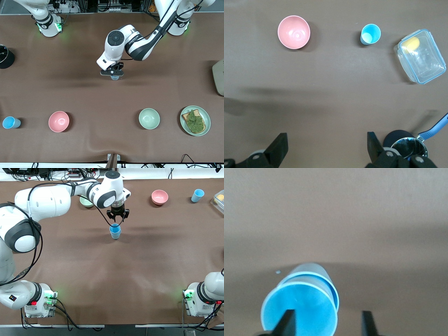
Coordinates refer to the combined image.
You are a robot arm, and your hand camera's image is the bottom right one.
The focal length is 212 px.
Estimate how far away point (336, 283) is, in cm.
33.0
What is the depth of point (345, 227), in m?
0.313
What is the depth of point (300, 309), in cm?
29.0
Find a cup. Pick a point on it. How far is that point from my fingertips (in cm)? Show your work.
Where the fingertips would meet: pixel (328, 328), depth ≈ 16.4 cm
Cup: pixel (301, 317), depth ≈ 27.1 cm
Ahead = object depth − fingertip depth = 27.1 − 16.4 = 10.7 cm
Right of the fingertips ≈ -4.1 cm
Down from the fingertips ≈ 2.6 cm
Distance = √(ahead² + right² + down²) = √(10.7² + (-4.1)² + 2.6²) = 11.7 cm
